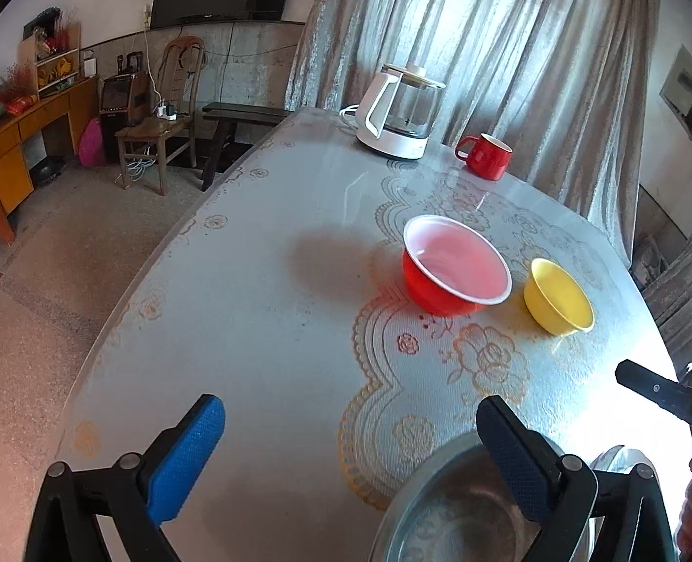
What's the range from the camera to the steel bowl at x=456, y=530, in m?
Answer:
0.146
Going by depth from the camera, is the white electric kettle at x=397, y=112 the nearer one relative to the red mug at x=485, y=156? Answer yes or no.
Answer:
Yes.
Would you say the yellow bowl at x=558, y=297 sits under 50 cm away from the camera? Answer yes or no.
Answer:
Yes.
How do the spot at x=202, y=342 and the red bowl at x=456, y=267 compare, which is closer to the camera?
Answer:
spot at x=202, y=342
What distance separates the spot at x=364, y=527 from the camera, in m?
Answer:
0.143
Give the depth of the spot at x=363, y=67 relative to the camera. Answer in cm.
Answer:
141.6
